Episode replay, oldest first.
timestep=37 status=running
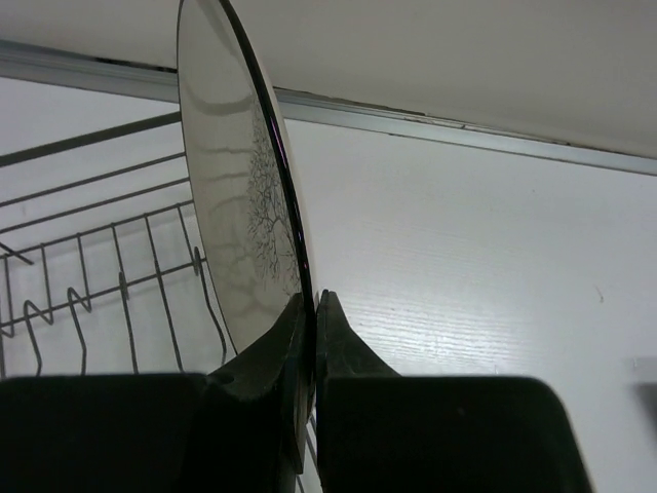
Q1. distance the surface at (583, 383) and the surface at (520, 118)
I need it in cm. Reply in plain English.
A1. The distance separating the surface at (583, 383) and the surface at (520, 118) is roughly 28.6cm.

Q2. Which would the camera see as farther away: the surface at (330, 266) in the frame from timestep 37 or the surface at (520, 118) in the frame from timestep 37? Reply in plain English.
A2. Between the surface at (330, 266) in the frame from timestep 37 and the surface at (520, 118) in the frame from timestep 37, the one lying at greater depth is the surface at (520, 118) in the frame from timestep 37.

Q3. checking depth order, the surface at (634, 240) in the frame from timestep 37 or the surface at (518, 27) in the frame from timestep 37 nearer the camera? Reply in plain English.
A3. When the surface at (634, 240) in the frame from timestep 37 and the surface at (518, 27) in the frame from timestep 37 are compared by distance to the camera, the closer is the surface at (518, 27) in the frame from timestep 37.

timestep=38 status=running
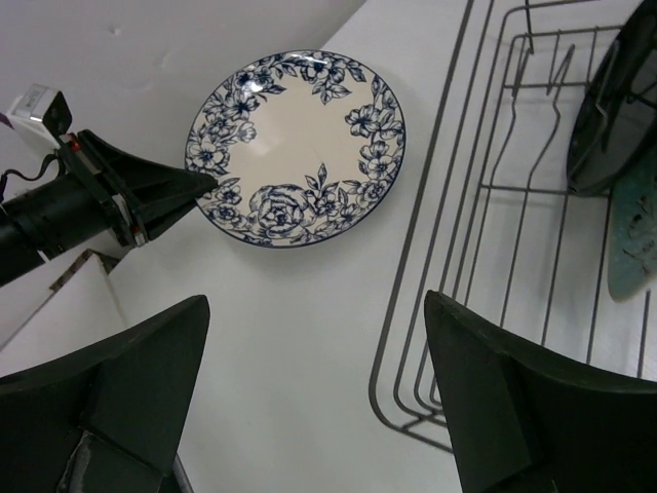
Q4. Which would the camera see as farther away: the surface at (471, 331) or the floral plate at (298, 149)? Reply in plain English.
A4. Of the surface at (471, 331) and the floral plate at (298, 149), the one with the larger depth is the floral plate at (298, 149).

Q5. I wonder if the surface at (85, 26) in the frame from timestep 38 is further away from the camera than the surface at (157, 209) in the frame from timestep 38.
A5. Yes.

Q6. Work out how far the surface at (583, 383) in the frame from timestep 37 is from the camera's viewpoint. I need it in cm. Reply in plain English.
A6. Measured from the camera, the surface at (583, 383) in the frame from timestep 37 is 35.6cm away.

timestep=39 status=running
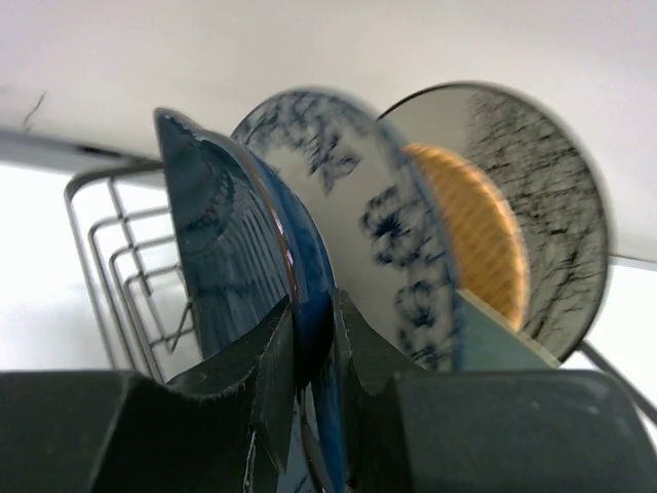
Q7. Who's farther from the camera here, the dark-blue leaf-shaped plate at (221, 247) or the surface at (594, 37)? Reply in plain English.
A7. Looking at the dark-blue leaf-shaped plate at (221, 247) and the surface at (594, 37), the one further back is the surface at (594, 37).

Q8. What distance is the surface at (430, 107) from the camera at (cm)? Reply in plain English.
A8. The surface at (430, 107) lies at roughly 27.3cm from the camera.

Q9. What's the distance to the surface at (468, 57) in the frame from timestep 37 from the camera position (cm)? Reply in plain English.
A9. Measured from the camera, the surface at (468, 57) in the frame from timestep 37 is 39.6cm away.

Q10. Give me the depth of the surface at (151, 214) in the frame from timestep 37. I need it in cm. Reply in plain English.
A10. Seen from the camera, the surface at (151, 214) in the frame from timestep 37 lies at a depth of 38.8cm.

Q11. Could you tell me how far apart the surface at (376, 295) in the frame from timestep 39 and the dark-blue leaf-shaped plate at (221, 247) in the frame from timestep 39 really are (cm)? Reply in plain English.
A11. Taking depth into account, the surface at (376, 295) in the frame from timestep 39 and the dark-blue leaf-shaped plate at (221, 247) in the frame from timestep 39 are 7.8cm apart.

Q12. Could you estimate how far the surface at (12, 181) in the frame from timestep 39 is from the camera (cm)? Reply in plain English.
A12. Measured from the camera, the surface at (12, 181) in the frame from timestep 39 is 38.3cm away.

